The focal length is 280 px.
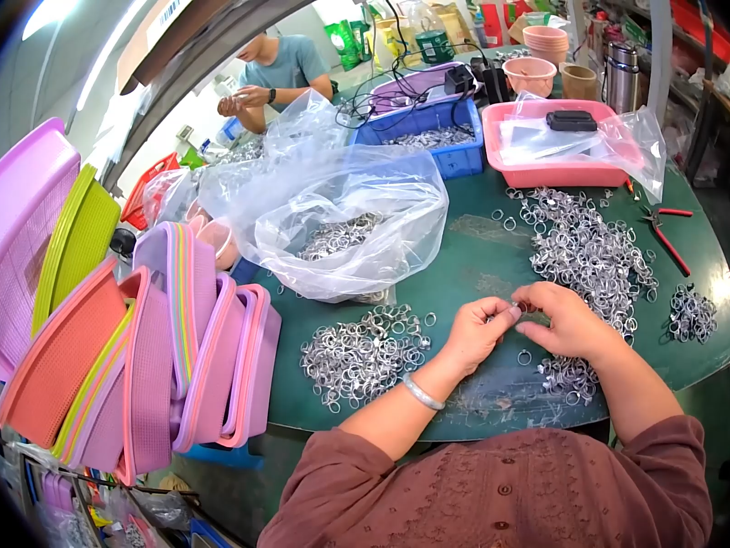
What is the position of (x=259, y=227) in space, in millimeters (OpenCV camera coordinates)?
(-169, -73, 422)

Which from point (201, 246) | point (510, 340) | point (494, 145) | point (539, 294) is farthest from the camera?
point (494, 145)

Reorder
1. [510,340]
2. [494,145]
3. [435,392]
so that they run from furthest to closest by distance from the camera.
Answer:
[494,145]
[510,340]
[435,392]

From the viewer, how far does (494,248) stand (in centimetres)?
41.7

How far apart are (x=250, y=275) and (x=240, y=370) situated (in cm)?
30.4

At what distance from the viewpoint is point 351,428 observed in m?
0.311

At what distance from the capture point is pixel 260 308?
1.508 ft

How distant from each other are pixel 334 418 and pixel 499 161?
51.0 cm

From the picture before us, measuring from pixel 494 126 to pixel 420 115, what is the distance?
0.623 ft

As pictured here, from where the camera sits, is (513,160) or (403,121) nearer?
(513,160)

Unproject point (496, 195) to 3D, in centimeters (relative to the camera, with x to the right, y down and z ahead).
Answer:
(24.1, -14.4, 45.9)

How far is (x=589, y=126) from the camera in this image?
1.145ft

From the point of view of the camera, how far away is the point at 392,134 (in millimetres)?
628

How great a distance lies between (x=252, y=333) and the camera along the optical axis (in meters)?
0.435

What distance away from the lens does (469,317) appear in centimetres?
31.1

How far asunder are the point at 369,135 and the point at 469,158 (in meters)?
0.294

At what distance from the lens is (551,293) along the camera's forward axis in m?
0.253

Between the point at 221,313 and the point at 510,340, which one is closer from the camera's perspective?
the point at 510,340

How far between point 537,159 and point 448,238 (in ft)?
0.704

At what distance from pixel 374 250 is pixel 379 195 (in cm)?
14.2

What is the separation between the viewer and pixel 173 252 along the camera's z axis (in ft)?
1.048

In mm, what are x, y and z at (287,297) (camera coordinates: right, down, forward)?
(-163, 48, 575)

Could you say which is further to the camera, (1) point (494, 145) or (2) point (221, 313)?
(1) point (494, 145)
